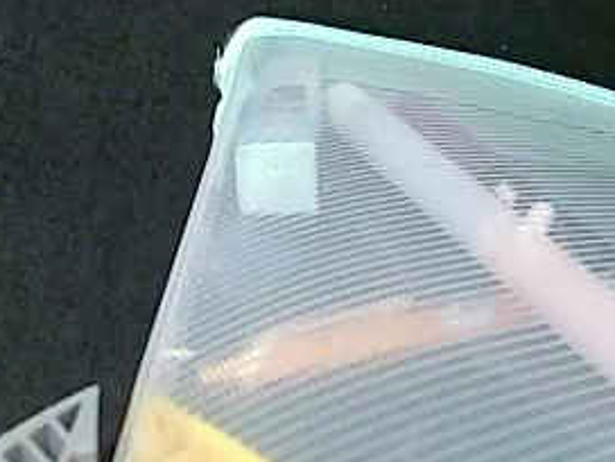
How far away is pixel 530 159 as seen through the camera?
10.34 inches

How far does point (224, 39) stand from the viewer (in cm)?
26.2

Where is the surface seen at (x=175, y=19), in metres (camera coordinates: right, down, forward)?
(-0.033, -0.054, 0.260)

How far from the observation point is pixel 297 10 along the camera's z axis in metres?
0.265

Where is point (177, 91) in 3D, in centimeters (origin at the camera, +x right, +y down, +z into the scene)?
(-3.3, -3.6, 26.2)

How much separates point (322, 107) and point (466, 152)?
0.037 metres

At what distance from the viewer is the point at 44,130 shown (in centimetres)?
25.7

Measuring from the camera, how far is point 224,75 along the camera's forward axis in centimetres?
26.2

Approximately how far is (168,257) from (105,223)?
0.061 feet

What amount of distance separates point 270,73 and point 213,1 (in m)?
0.023

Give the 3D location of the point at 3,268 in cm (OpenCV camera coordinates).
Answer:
(-7.8, 1.0, 25.8)

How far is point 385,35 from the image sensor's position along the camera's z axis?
0.878ft

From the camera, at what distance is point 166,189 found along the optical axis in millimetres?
263

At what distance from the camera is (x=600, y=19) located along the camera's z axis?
27.6 cm

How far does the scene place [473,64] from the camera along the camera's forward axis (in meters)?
0.268
